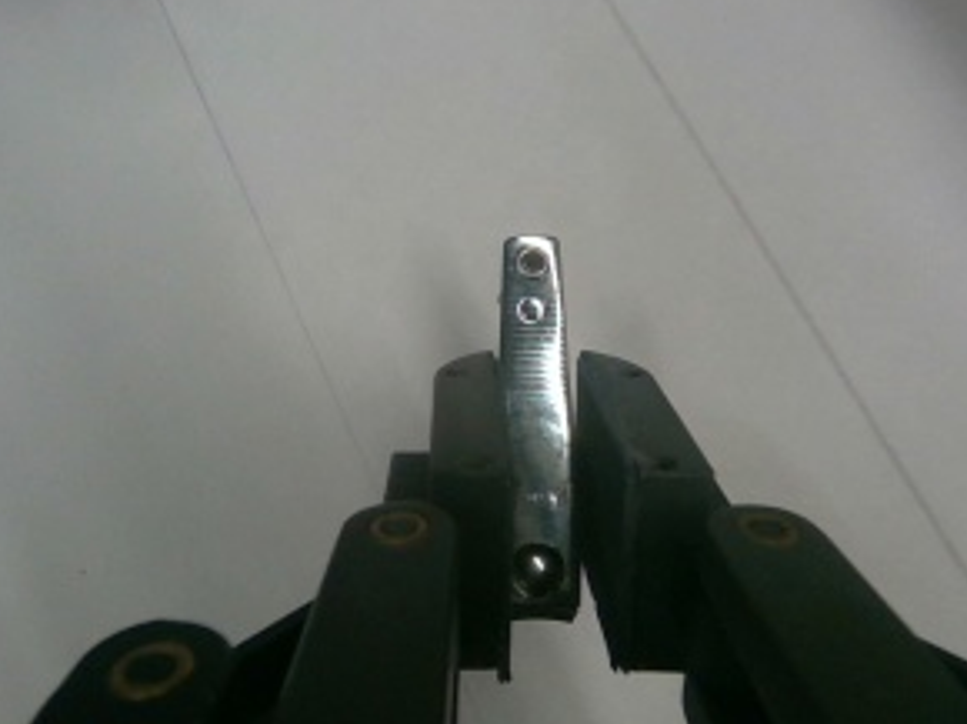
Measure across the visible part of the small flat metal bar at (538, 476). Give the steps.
Actual size ≈ 4.7 cm
Edge pixels: (525, 237), (546, 614)
Size in the image = √((546 − 525)² + (614 − 237)²) = 378 px
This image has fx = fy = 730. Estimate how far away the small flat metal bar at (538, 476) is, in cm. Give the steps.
Depth = focal length × actual size / size in the image = 730 × 4.7 / 378 = 9.1 cm
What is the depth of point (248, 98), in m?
0.16
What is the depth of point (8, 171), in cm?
15.4
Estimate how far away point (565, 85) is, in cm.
16.0
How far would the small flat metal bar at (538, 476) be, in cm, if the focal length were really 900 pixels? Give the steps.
Depth = focal length × actual size / size in the image = 900 × 4.7 / 378 = 11.2 cm
